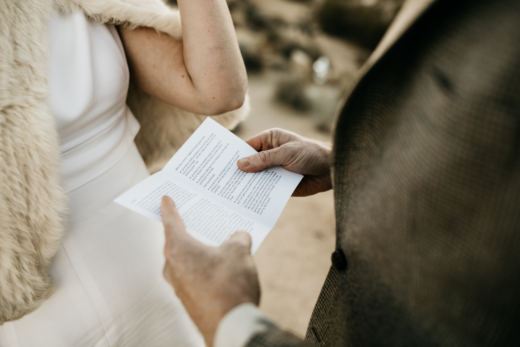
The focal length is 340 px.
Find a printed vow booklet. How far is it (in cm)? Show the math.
Location: (215, 189)
Opposite edges: (118, 196), (290, 195)
Span in pixels = √((290 - 118)² + (196 - 195)²) = 172 px
Physical span ≈ 20.0 cm
Distance from the camera = focal length × physical span / span in pixels = 340 × 20.0 / 172 = 39.5 cm
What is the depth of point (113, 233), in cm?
46.1
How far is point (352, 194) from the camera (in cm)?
32.5
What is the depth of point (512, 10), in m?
0.235
